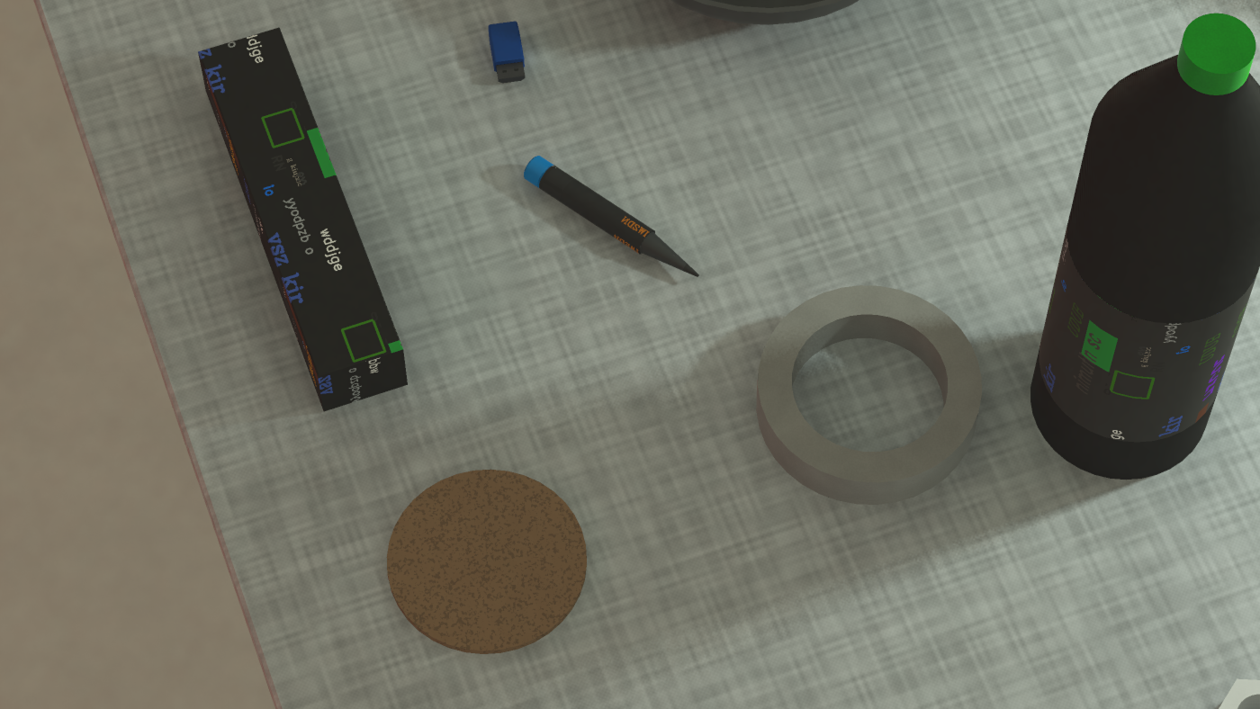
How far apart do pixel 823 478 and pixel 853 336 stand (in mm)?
90

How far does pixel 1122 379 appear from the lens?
59.64 inches

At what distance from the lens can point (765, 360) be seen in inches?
63.16

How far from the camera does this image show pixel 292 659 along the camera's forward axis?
1554 millimetres

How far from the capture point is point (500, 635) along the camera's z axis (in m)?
1.555

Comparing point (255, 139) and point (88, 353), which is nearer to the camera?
point (255, 139)

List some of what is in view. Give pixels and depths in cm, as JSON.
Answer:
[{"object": "coaster", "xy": [486, 561], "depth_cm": 157.4}]

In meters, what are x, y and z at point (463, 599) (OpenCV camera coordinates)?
(-0.079, 0.117, 1.564)

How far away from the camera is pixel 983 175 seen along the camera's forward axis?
5.525 feet

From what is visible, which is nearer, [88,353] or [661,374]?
[661,374]

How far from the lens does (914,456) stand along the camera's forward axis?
1.579 metres

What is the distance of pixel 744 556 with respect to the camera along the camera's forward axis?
1.580 meters

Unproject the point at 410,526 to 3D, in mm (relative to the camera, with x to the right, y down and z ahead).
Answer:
(-105, 83, 1583)

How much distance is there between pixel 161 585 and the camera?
2546 mm

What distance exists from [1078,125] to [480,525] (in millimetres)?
382

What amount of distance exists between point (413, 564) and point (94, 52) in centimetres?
34.5

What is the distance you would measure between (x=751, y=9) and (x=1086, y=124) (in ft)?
0.617

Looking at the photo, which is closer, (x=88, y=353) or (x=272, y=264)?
(x=272, y=264)
